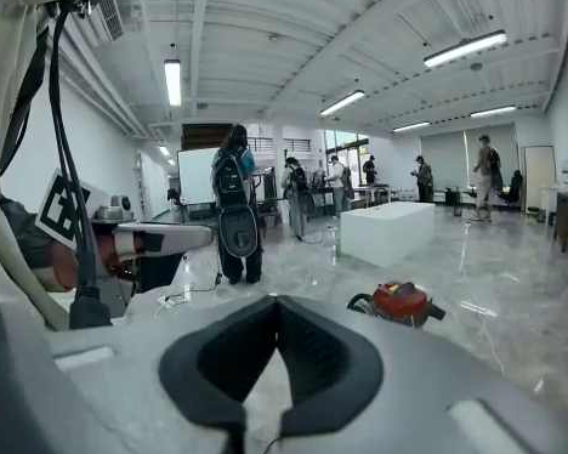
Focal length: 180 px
(1) Give me the direct distance from the white block at (x=388, y=233) to the tall black upright machine at (x=236, y=215). No need to be exact. Answer in a sentence.
Solution: It's about 1.6 meters.
(2) camera to the vacuum cleaner at (x=404, y=304) distance pls
No need to be exact. Tell me briefly.
Solution: Maybe 0.8 meters.
(3) Is the tall black upright machine at (x=236, y=215) more than 4 meters from where the picture was taken? (yes/no)
Solution: No
(4) Compare the depth of point (x=439, y=228) and the white block at (x=388, y=233); which is closer to the camera? Tell me briefly.
Solution: The white block at (x=388, y=233), it seems.
(5) How far does point (x=270, y=240) lie from the point of view of this shot? No need to be exact. Answer in a sentence.
Solution: The camera is 3.4 meters from point (x=270, y=240).
(6) Distance of point (x=280, y=131) from the lens? No need to be exact. Tell me briefly.
Solution: Looks like 4.2 meters.
(7) Measure the straight-line distance from the vacuum cleaner at (x=404, y=304) to point (x=270, y=240). No need to be exact. Tell me briefly.
Solution: About 2.8 meters.
(8) Give me the range from the camera to point (x=211, y=251). No need to be exact. Tell me briefly.
Solution: Maybe 3.0 meters.
